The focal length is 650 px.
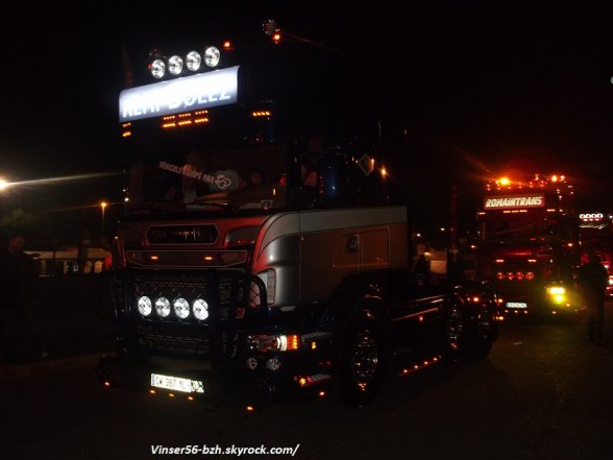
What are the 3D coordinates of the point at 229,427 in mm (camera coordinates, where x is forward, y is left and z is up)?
(6434, 761, -1957)

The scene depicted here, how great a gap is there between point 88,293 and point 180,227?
17.3 metres

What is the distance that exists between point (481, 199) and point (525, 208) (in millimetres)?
1113

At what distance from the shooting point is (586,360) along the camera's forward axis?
9.99 meters

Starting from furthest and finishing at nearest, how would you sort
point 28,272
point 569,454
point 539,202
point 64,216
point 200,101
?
point 64,216
point 539,202
point 28,272
point 200,101
point 569,454

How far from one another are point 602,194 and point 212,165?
1796 cm

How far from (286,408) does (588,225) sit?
17558mm

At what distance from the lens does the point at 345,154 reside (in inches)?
261

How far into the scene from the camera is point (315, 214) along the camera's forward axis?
20.5 ft

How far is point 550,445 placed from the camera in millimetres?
5809

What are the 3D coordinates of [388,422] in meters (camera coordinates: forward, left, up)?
(6.56, -0.83, -1.95)

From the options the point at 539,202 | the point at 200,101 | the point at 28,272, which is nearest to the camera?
the point at 200,101

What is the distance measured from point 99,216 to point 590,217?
3021 centimetres

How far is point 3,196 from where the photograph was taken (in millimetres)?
38495

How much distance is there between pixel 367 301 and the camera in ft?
22.5

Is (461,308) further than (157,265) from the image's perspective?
Yes

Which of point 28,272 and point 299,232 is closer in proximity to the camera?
point 299,232

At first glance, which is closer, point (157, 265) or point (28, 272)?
point (157, 265)

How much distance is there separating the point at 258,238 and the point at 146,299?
147 centimetres

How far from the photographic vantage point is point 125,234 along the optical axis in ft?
22.5

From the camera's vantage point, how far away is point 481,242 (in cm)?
1522

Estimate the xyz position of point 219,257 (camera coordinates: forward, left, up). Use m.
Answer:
(6.09, 0.82, -0.25)

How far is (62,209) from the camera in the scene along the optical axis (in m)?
41.1
